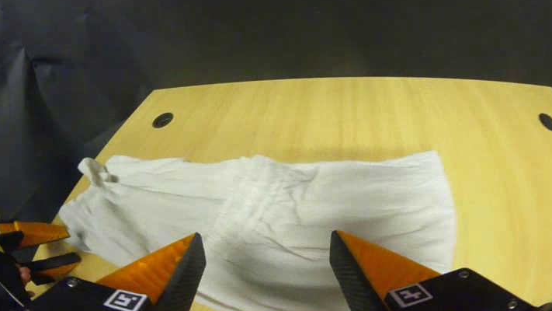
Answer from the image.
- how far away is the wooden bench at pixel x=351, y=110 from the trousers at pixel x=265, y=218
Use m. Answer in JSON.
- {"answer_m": 0.281}
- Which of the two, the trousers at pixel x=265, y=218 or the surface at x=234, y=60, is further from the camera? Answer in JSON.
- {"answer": "surface at x=234, y=60"}
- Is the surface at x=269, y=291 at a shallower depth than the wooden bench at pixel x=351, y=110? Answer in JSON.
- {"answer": true}
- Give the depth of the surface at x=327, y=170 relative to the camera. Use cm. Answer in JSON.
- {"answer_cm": 33.4}
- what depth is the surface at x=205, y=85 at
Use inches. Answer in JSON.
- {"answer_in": 24.5}
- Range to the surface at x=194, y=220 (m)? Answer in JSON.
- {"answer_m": 0.333}
